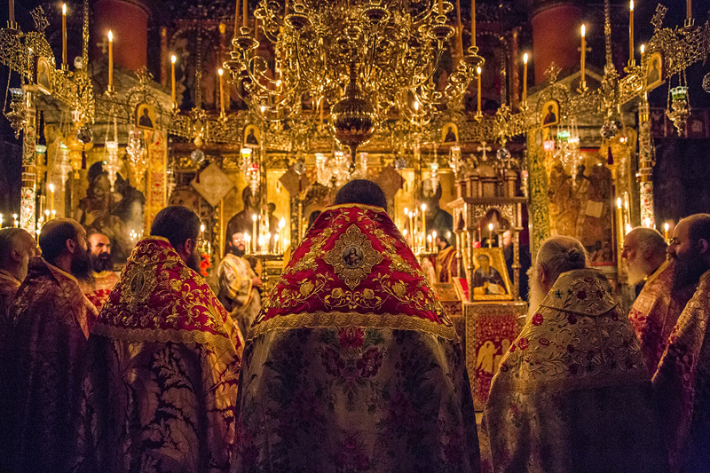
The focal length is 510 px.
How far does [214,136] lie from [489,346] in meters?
6.15

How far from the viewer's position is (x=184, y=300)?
2340mm

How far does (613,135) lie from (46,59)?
5865 mm

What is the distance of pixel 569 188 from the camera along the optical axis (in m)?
8.81

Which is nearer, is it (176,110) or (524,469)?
(524,469)

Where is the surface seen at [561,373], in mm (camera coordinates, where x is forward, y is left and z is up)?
(2146, -875, -579)

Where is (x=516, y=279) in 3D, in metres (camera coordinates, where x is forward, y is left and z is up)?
(6.11, -1.94, -0.51)

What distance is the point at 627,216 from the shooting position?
26.6 ft

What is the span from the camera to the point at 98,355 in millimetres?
2447

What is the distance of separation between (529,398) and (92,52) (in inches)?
375

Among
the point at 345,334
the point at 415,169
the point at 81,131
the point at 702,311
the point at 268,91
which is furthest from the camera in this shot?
the point at 415,169

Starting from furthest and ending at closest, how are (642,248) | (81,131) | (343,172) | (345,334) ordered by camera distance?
(343,172), (81,131), (642,248), (345,334)

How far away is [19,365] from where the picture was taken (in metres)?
2.74

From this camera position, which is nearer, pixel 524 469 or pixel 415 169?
pixel 524 469

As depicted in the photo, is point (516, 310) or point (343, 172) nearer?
point (516, 310)

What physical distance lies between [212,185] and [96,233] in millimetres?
2146

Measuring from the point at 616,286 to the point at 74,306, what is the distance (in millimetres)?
8515

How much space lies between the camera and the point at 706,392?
2.33m

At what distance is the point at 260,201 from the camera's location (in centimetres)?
908

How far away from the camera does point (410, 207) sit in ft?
30.5

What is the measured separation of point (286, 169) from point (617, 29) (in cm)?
705

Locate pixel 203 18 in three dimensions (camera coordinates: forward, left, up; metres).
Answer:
(9.84, 2.94, 4.24)

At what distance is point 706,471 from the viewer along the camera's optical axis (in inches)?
93.0
